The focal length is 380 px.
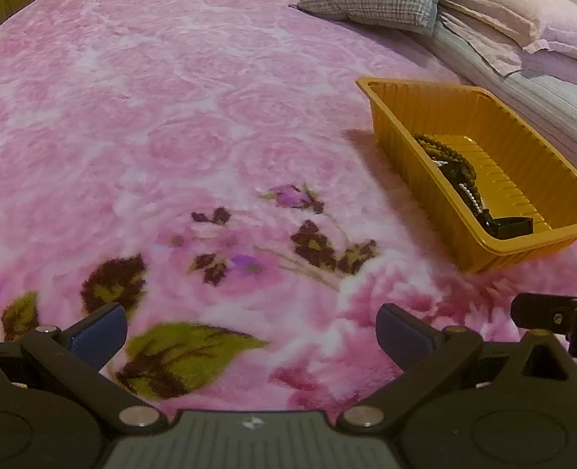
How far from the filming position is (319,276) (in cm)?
25.5

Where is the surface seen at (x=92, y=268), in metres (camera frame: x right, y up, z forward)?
(-0.126, -0.023, 0.224)

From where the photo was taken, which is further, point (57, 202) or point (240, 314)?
point (57, 202)

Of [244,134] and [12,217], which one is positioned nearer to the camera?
[12,217]

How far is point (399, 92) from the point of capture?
1.346 feet

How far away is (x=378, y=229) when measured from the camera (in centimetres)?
30.5

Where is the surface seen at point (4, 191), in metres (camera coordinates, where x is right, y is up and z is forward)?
(-0.236, 0.033, 0.254)

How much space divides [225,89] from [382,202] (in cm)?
26.8

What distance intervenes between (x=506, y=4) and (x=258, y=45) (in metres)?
0.496

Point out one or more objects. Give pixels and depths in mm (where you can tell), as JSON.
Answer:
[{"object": "jewelry", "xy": [458, 176]}, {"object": "orange tray", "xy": [432, 145]}, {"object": "pink floral blanket", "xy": [118, 135], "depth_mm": 346}]

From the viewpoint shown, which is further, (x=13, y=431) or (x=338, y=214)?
(x=338, y=214)

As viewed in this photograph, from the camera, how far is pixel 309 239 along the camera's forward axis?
282 mm

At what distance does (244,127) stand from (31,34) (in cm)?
52.6

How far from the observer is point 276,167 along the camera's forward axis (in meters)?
0.346

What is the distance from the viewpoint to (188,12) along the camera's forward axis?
0.717m

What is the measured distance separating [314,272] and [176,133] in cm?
20.9

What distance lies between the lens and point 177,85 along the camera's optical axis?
0.460 m

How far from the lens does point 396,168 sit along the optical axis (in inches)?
14.94
